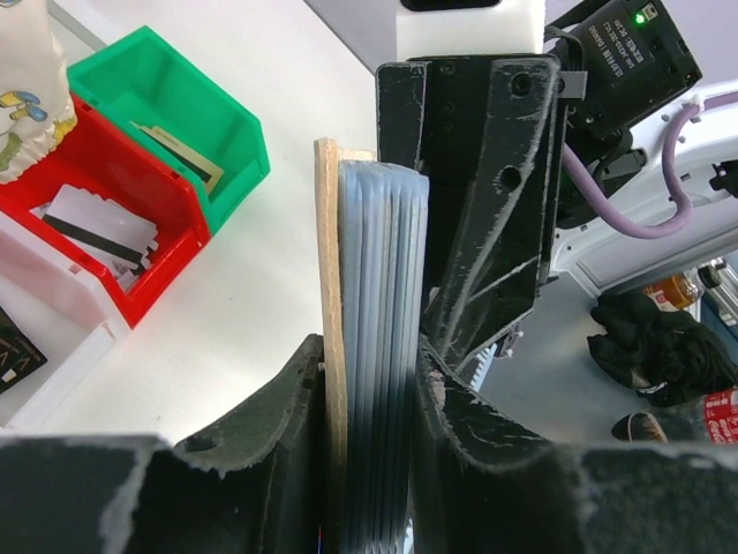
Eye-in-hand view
The nearer to the camera, of the spot at (534, 285) and the spot at (359, 275), is the spot at (359, 275).
The nearer to the camera, of the spot at (179, 386) and the spot at (684, 109), is the spot at (684, 109).
The nearer to the camera, of the spot at (721, 416) and the spot at (127, 294), is the spot at (127, 294).
Looking through the camera, the spot at (141, 360) is about seventeen inches away.
The spot at (127, 294) and the spot at (721, 416) are twenty-eight inches apart.
